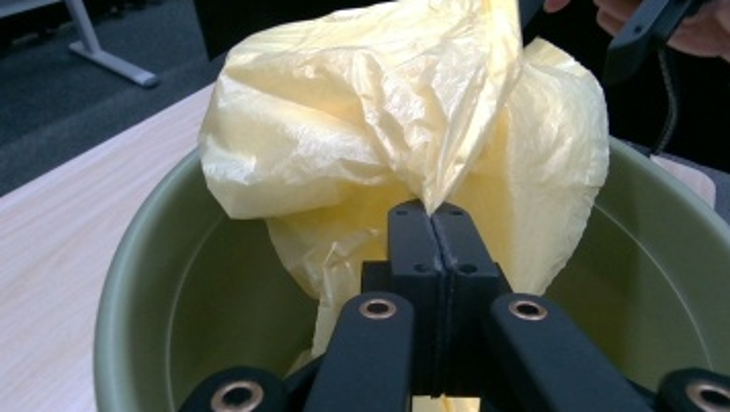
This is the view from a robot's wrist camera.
### Note to self: check how much farther point (64, 365) is from the camera than point (507, 138). (in centimetres)
19.2 cm

### Hey, which is nearer the camera, point (130, 156) or point (240, 404)?
point (240, 404)

### What's the range from the camera to point (507, 355)? (in centimetres)
6.4 cm

### Determine whether point (677, 349) is positioned at a distance of less than 32 cm from the camera.
yes

### What is the depth value of point (322, 285)? (in centimetres)
14.4 cm

